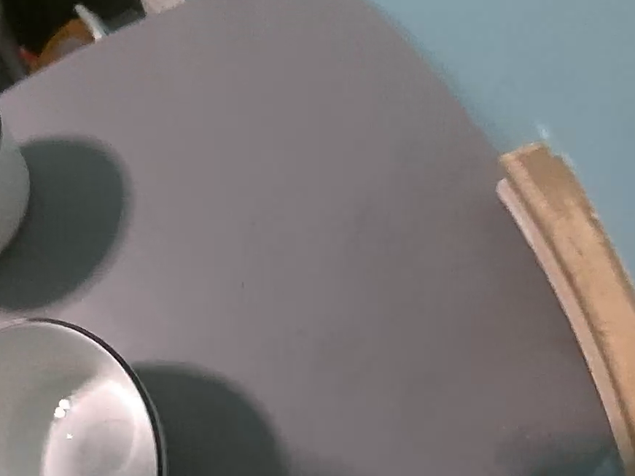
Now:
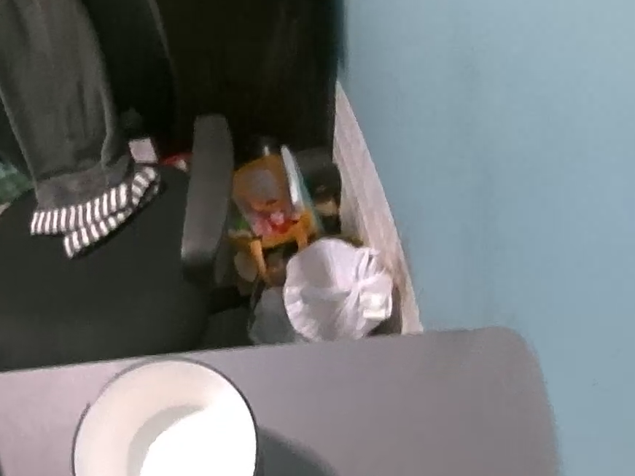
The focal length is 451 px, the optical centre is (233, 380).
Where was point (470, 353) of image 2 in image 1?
[268, 4]
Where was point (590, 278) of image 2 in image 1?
out of view
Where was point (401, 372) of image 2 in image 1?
[188, 41]
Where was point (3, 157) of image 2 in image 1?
out of view
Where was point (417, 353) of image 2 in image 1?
[202, 21]
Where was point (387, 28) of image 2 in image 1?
out of view
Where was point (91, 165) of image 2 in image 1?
out of view
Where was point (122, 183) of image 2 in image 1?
out of view
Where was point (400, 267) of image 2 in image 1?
hidden
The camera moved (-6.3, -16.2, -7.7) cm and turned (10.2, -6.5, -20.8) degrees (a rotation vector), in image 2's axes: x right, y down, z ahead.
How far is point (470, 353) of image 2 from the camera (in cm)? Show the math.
Match in image 1: (268, 4)
Lens distortion: too large to triangulate
Depth ~ 33.7 cm
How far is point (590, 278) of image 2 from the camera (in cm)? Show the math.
Match in image 1: out of view, so can't triangulate
Depth ~ 23.0 cm
